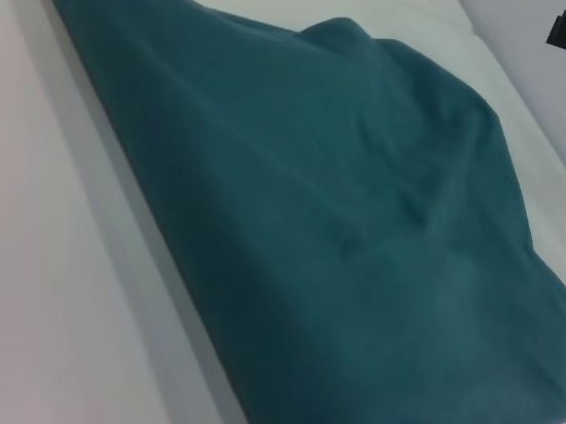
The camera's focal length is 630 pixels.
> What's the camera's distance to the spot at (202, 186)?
about 22.1 centimeters
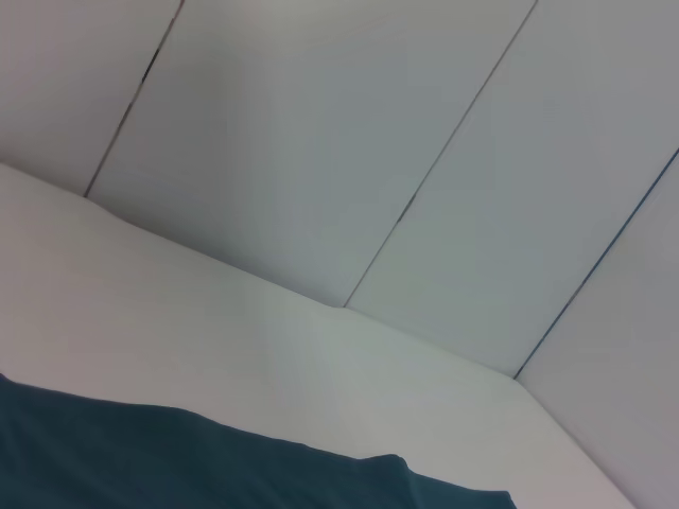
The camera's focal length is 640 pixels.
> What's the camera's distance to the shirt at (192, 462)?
about 44.6 centimeters
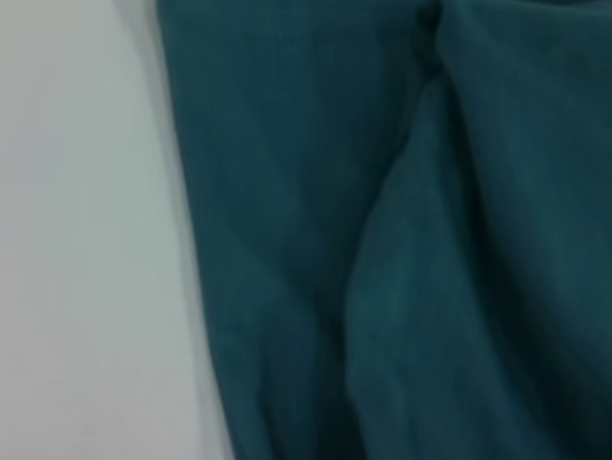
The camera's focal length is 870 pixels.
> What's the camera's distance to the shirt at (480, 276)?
about 21.5 centimeters
